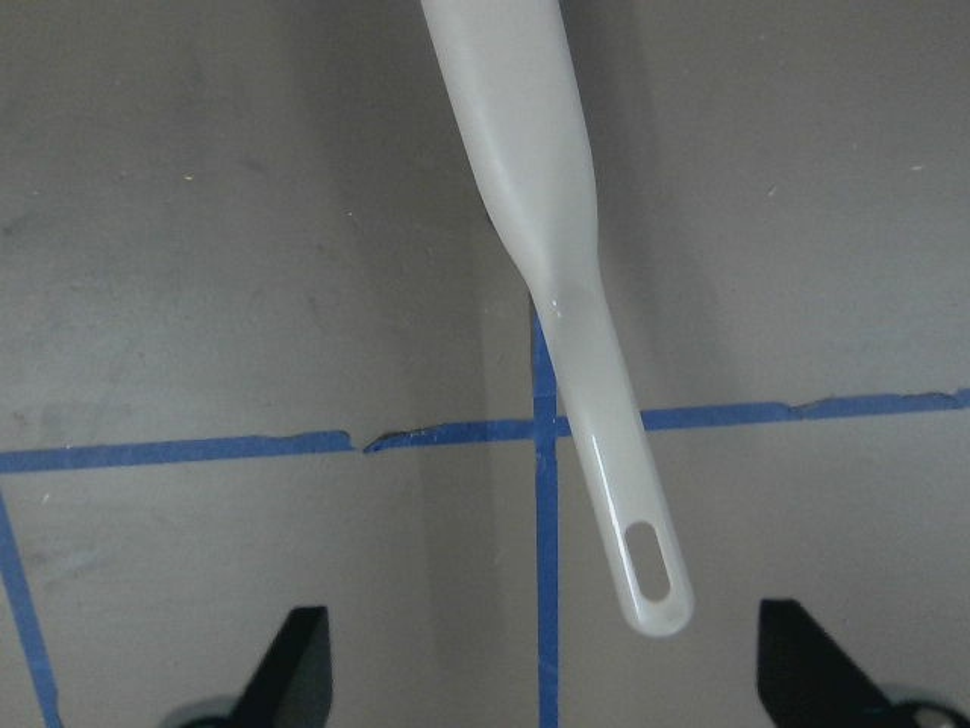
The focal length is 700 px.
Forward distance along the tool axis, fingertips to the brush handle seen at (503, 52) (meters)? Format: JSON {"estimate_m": 0.062}
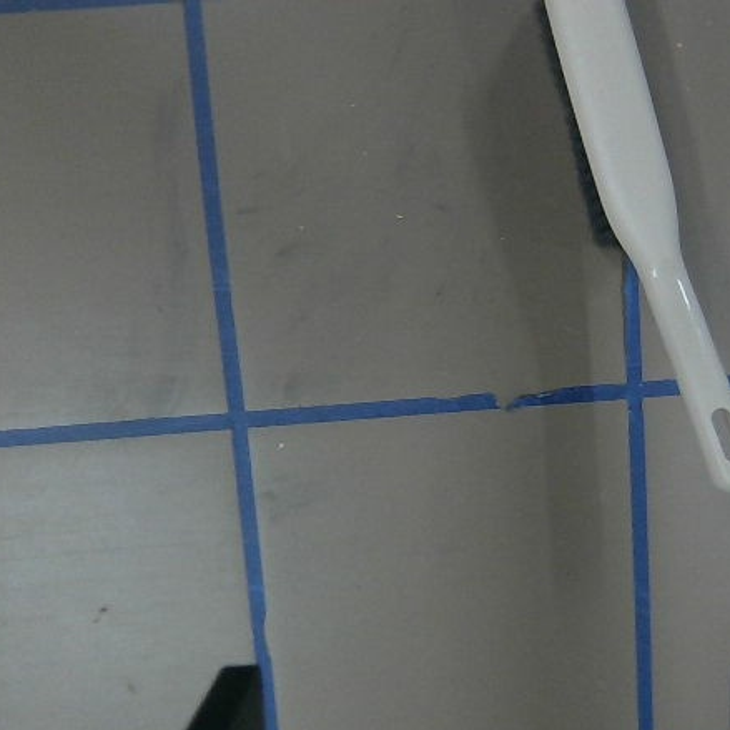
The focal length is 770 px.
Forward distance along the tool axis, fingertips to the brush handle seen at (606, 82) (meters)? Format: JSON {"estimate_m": 0.248}
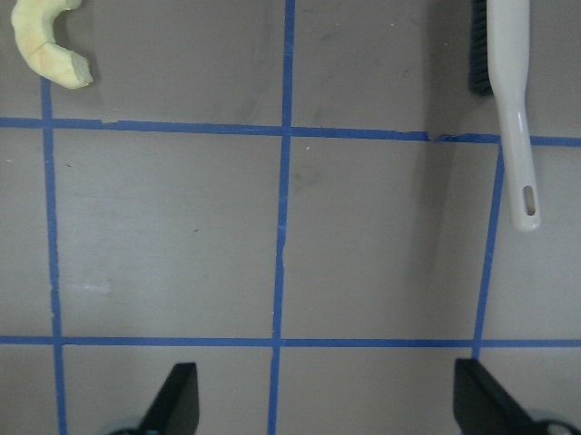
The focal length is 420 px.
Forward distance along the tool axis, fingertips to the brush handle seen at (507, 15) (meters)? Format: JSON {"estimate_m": 0.247}
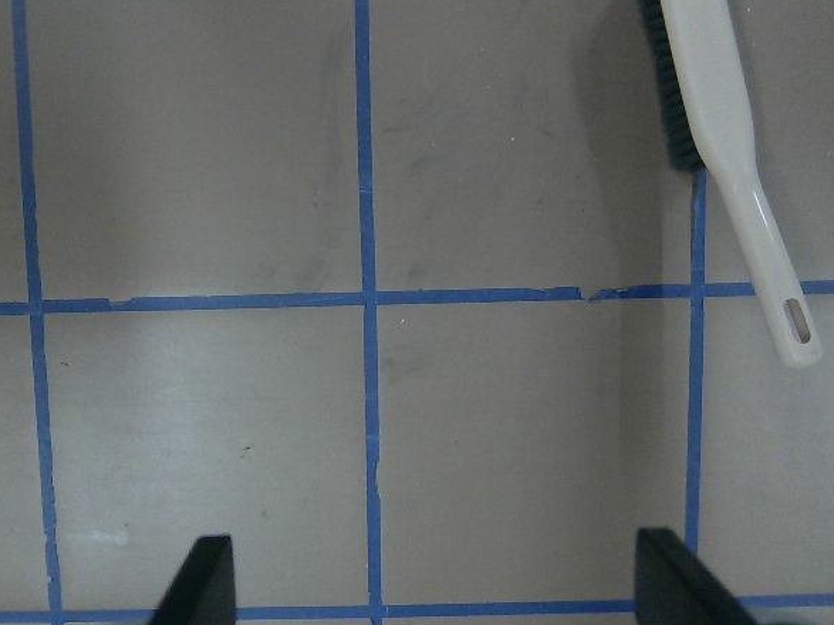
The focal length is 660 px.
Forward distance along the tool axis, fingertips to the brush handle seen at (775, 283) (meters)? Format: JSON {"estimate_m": 0.243}
